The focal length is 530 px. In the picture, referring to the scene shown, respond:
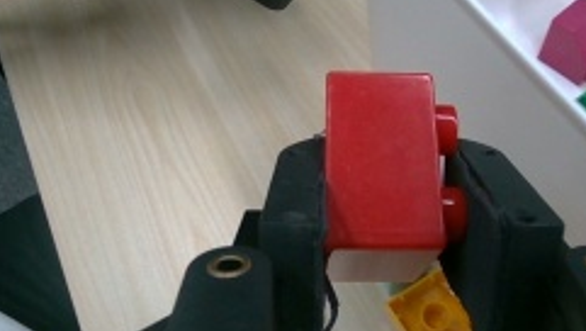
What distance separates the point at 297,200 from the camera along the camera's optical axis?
0.081 m

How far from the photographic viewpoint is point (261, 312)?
62 mm

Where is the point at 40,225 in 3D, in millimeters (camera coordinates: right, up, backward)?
(-175, -41, -385)

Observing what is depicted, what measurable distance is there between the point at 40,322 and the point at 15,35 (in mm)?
186

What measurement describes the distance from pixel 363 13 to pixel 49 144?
0.204 m

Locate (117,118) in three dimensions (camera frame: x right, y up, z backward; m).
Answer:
(-0.102, 0.028, -0.320)

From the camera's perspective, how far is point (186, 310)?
63 millimetres

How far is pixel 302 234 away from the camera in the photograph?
0.242 feet

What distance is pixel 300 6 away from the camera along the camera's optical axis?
34.3cm

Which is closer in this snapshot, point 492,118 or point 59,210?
point 492,118

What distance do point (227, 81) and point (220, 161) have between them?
55 mm

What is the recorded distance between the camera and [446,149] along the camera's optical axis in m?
0.101

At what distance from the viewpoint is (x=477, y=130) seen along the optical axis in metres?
0.178

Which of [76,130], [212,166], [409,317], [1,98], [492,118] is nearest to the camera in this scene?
[492,118]

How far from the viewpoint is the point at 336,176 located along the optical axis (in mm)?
92

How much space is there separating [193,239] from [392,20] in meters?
0.150

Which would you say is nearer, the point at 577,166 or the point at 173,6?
the point at 577,166

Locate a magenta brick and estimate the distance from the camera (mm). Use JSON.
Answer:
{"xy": [582, 37], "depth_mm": 260}
